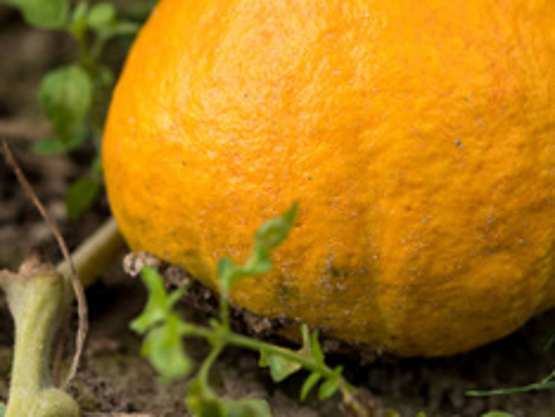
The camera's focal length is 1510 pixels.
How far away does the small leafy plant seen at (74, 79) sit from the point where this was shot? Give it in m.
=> roughly 0.616 m
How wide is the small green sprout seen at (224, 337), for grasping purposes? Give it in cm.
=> roughly 6.6 cm
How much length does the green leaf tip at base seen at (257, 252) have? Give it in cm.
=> roughly 3.4 cm
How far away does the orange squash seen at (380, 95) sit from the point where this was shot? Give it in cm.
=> roughly 50.0 cm
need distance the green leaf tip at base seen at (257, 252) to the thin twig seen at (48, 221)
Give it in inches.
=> roughly 4.7 in
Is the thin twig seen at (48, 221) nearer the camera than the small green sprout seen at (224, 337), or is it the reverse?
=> the small green sprout
